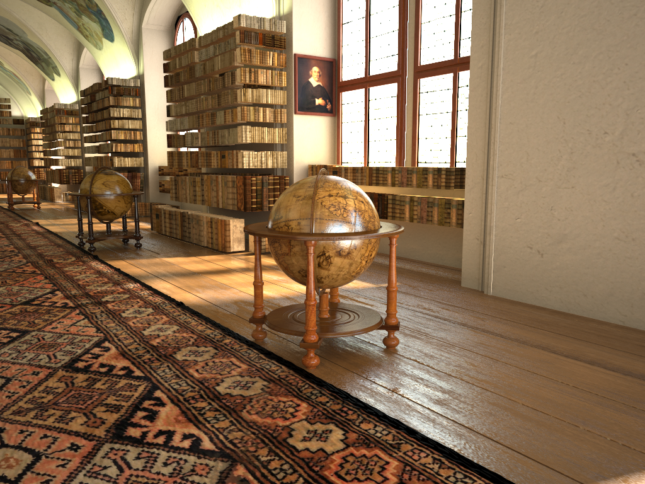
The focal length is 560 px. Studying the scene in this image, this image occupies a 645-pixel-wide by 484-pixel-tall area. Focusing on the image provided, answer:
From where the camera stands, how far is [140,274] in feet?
24.8

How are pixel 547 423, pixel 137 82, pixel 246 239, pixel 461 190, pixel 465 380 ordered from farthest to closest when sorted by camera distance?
pixel 137 82 > pixel 246 239 > pixel 461 190 > pixel 465 380 > pixel 547 423

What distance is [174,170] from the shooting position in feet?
49.8

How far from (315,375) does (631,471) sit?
6.54 ft

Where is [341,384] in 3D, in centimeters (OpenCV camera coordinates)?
(13, 89, 378)

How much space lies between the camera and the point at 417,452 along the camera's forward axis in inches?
112

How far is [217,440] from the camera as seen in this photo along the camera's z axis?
9.73ft

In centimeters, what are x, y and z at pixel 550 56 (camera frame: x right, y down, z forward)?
(225, -194, 552)

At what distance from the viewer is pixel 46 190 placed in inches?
906

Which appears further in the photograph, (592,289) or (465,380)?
(592,289)

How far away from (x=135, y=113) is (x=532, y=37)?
1260cm

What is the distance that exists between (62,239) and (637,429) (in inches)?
413

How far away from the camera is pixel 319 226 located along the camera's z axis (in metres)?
4.04

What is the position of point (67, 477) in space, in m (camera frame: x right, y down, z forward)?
(-1.19, 1.05, 2.62)

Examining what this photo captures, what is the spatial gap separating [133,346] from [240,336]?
0.87 m

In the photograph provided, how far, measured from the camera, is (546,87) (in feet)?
18.3

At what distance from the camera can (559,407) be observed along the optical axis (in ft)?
11.3

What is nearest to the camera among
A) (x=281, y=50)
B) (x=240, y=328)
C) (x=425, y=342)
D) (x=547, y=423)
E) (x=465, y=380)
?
(x=547, y=423)

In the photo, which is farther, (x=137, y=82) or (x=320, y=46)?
(x=137, y=82)

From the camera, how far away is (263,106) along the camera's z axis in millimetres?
10222

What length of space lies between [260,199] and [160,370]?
18.6ft

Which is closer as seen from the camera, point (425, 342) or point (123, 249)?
point (425, 342)

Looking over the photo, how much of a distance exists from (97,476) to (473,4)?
237 inches
